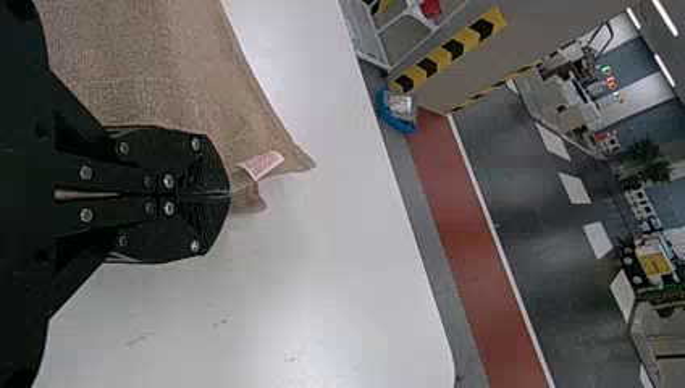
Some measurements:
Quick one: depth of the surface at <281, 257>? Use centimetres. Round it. 30 cm
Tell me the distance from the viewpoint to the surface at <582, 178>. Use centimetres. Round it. 747 cm
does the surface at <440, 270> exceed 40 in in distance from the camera Yes
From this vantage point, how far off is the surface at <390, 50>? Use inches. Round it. 95 in
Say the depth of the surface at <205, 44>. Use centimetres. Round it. 31 cm
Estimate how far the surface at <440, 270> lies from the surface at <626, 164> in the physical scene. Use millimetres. 13514 mm
